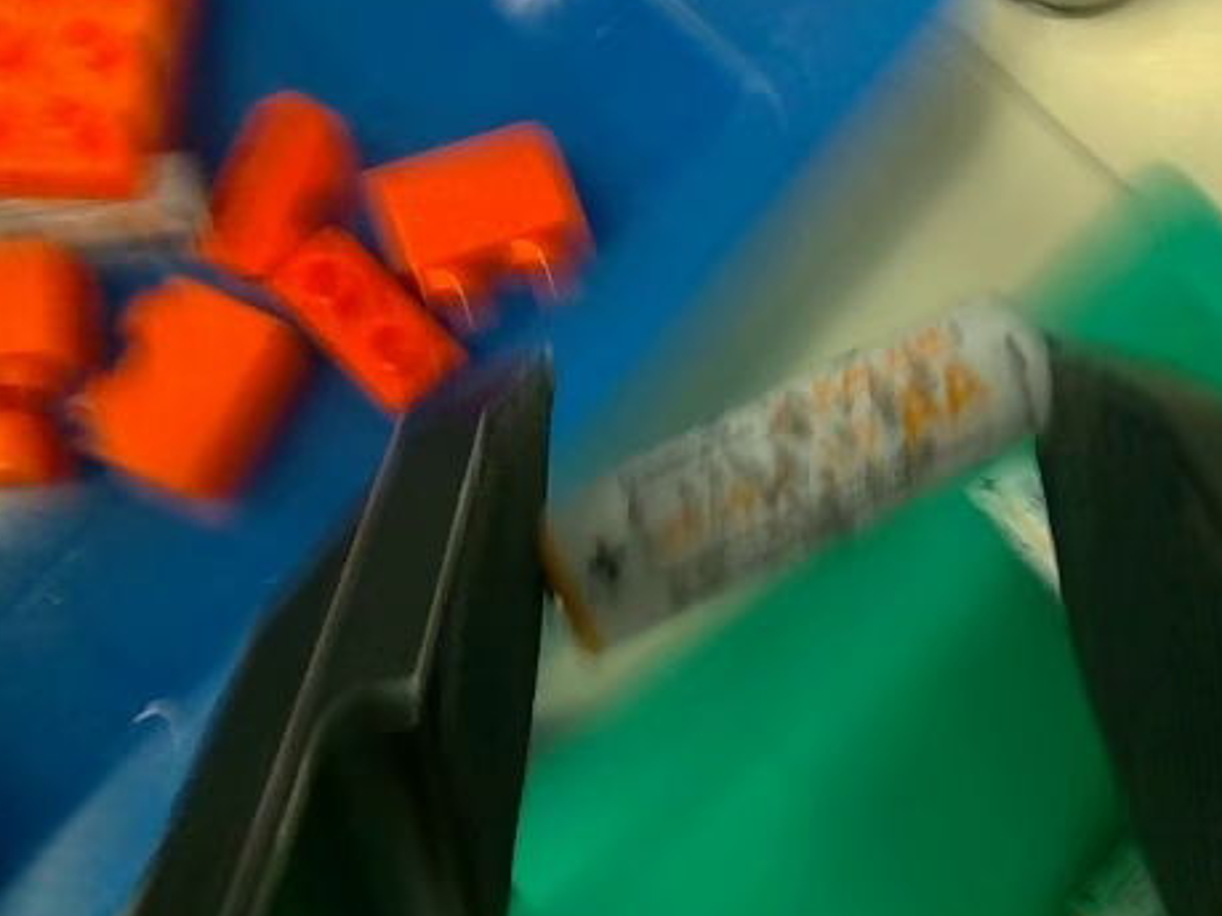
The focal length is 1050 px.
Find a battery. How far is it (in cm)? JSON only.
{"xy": [800, 440], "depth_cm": 9.2}
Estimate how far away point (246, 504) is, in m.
0.177
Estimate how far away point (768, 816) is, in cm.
17.2
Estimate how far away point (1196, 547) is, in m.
0.068
